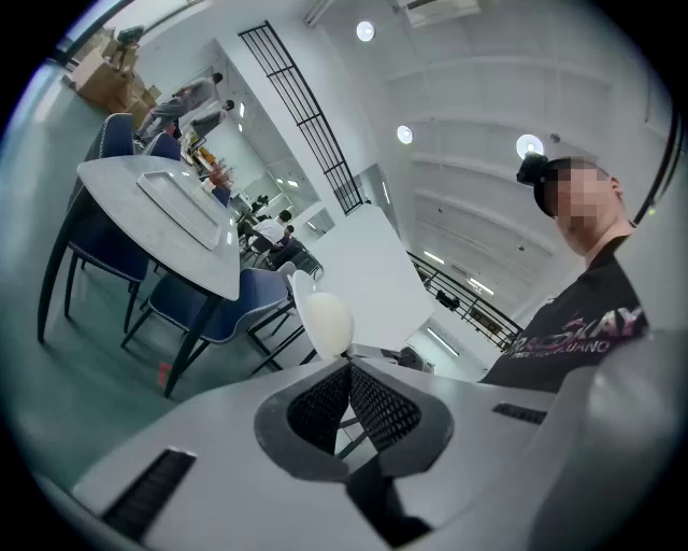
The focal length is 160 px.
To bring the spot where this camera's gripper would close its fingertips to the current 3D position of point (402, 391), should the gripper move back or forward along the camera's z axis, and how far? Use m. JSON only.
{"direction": "back", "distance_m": 0.046}

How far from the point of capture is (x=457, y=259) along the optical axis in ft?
18.872

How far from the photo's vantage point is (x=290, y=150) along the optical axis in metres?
3.411

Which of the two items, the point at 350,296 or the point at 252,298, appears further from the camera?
the point at 350,296

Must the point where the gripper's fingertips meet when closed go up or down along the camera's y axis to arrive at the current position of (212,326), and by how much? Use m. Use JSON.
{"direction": "down", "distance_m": 0.169}

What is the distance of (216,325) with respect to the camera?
608mm

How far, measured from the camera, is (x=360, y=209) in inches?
196.51

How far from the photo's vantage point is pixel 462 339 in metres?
3.439

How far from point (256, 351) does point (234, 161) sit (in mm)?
6338

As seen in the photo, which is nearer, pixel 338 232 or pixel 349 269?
pixel 349 269

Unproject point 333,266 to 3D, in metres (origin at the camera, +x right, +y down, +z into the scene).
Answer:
(-0.261, -0.254, 3.755)

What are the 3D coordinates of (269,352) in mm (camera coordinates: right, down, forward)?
(-798, 794, 1538)

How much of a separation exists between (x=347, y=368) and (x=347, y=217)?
5.116m

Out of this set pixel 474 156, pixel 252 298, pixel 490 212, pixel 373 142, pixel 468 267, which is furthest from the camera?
pixel 468 267

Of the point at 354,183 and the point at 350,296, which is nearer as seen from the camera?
the point at 350,296

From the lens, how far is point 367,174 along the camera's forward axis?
194.95 inches

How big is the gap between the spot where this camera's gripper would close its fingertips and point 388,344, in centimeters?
265.2

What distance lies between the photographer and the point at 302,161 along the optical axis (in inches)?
146.64

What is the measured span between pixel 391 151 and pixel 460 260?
4769 millimetres

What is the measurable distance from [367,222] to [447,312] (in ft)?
10.805

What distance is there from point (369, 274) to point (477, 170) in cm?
391.7

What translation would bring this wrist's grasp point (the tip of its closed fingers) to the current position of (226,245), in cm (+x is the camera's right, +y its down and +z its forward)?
(-57.2, -20.3, 55.7)

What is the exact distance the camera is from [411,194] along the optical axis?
553.7cm

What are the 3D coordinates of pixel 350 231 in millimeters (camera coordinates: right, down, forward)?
(163, -1237, 4329)

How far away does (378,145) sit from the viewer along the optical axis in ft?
13.814

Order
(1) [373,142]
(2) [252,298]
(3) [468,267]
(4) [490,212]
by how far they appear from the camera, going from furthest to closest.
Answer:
(3) [468,267] → (1) [373,142] → (4) [490,212] → (2) [252,298]

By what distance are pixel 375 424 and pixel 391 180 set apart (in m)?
6.192
